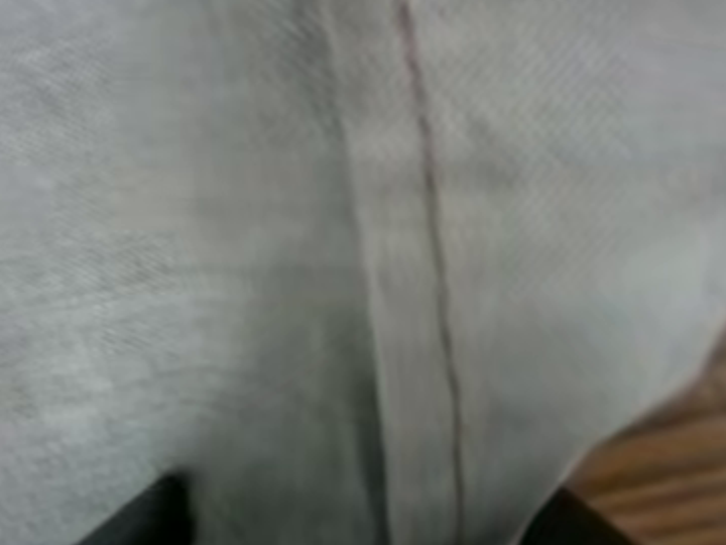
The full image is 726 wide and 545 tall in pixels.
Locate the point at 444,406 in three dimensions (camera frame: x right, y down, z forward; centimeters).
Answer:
(1.0, 1.7, 8.1)

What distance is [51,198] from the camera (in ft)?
0.251

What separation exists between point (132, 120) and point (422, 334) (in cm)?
4.0

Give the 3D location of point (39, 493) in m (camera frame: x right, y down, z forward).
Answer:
(-0.049, 0.034, 0.100)

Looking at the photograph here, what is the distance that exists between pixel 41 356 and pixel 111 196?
2.7cm

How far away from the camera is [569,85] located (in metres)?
0.068

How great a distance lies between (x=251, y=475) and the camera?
0.089 m

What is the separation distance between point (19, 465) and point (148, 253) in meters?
0.045

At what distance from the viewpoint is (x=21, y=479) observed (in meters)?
0.099

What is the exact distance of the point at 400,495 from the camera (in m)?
0.086

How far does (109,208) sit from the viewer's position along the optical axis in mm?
75

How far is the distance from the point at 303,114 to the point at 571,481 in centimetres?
6.2

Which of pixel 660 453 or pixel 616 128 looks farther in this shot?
pixel 660 453

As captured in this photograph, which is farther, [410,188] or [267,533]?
[267,533]

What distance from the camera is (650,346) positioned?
0.079m

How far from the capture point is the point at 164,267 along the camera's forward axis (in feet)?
0.256

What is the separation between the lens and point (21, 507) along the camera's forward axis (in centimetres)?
10.2

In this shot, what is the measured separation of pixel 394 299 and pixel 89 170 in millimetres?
37

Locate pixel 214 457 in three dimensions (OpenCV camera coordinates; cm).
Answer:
(-2.0, 2.5, 8.9)
